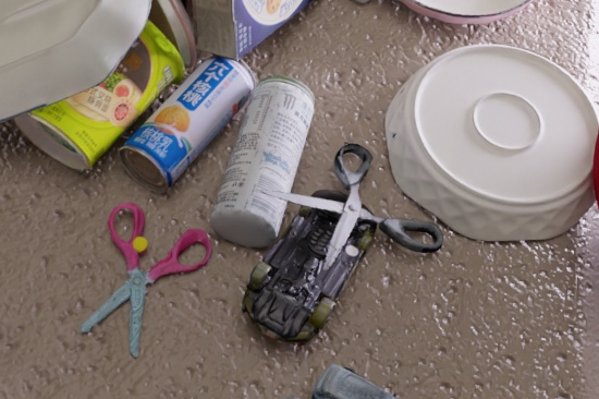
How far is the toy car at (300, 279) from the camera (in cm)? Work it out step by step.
Edges: (336, 213), (268, 337)
Real size across the line of sight ≈ 11.5 cm
Apparent size = √((336 - 268)² + (337 - 213)²) = 141 px
Focal length ≈ 1000 px
Depth = focal length × real size / apparent size = 1000 × 11.5 / 141 = 81.6 cm
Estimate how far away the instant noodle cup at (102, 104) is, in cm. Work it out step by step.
Edges: (40, 150), (178, 50)
Real size across the line of sight ≈ 14.6 cm
Apparent size = √((178 - 40)² + (150 - 50)²) = 170 px
Depth = focal length × real size / apparent size = 1000 × 14.6 / 170 = 85.9 cm
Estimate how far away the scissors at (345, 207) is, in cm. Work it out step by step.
Edges: (347, 143), (425, 253)
Real size across the line of sight ≈ 11.1 cm
Apparent size = √((425 - 347)² + (253 - 143)²) = 135 px
Depth = focal length × real size / apparent size = 1000 × 11.1 / 135 = 82.2 cm
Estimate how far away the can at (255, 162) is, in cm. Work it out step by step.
Edges: (292, 79), (237, 245)
Real size across the line of sight ≈ 15.0 cm
Apparent size = √((292 - 237)² + (245 - 79)²) = 175 px
Depth = focal length × real size / apparent size = 1000 × 15.0 / 175 = 85.7 cm
